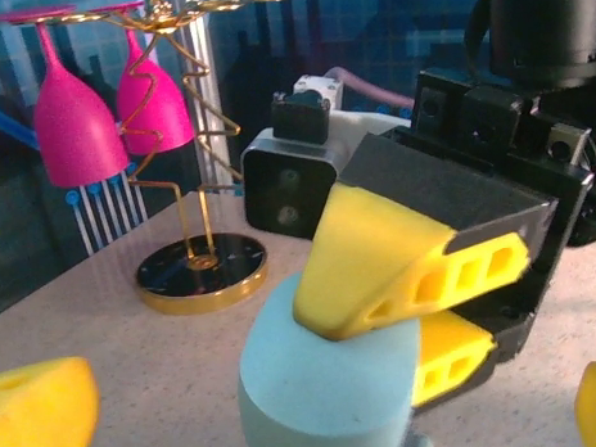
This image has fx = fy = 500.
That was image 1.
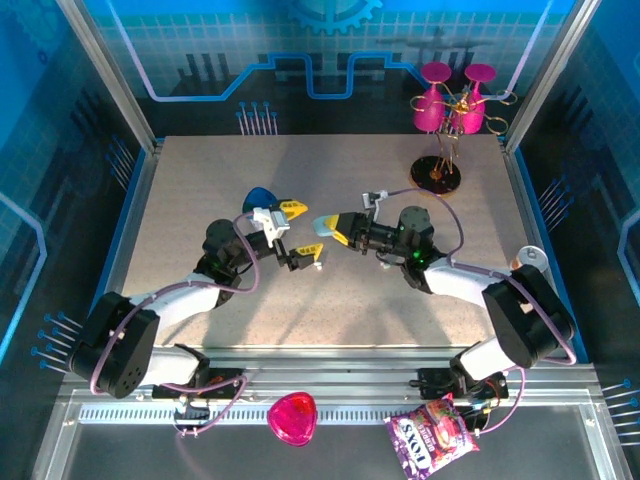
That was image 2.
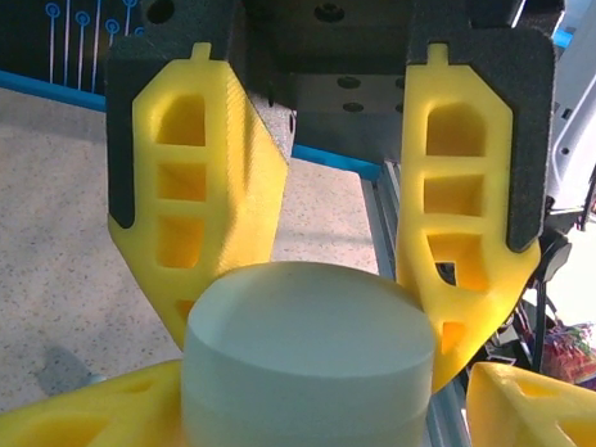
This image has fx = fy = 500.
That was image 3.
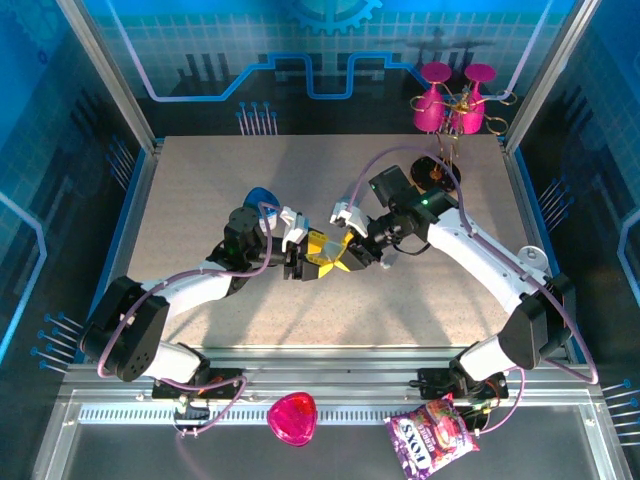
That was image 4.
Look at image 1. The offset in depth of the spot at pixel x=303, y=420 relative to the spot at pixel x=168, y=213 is -697 mm.
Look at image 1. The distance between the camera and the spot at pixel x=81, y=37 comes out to 648 mm.
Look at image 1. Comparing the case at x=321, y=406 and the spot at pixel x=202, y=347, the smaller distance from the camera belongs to the case at x=321, y=406.
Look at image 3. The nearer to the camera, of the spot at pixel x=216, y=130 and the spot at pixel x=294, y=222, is the spot at pixel x=216, y=130.
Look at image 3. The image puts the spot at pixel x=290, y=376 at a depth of 64 mm.
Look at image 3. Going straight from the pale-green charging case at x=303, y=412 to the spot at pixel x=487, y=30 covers 69 mm.
